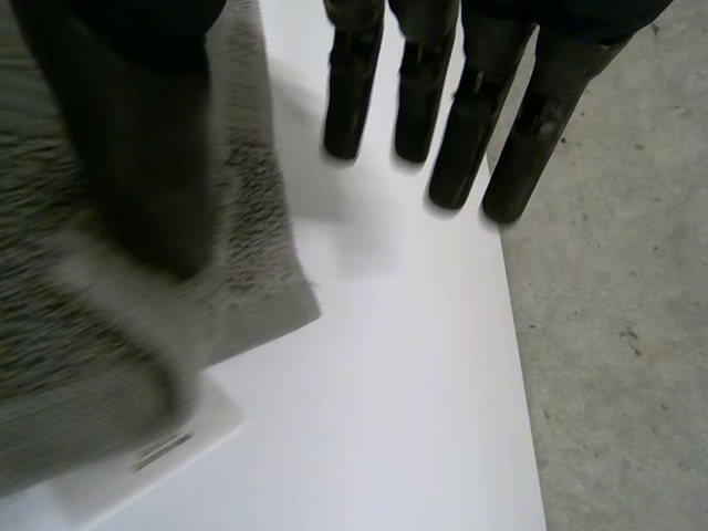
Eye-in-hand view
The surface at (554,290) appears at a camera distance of 45.2 centimetres.
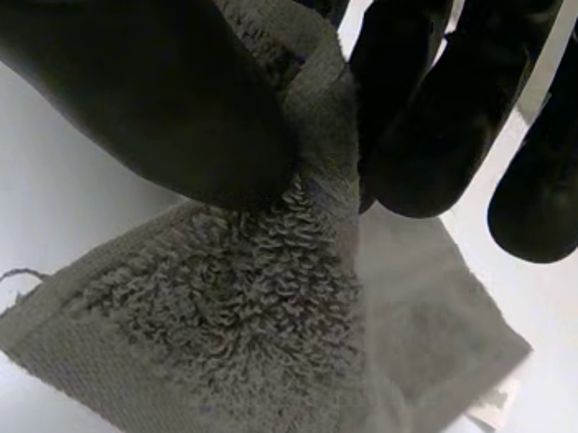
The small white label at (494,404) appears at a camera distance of 38.8 centimetres.
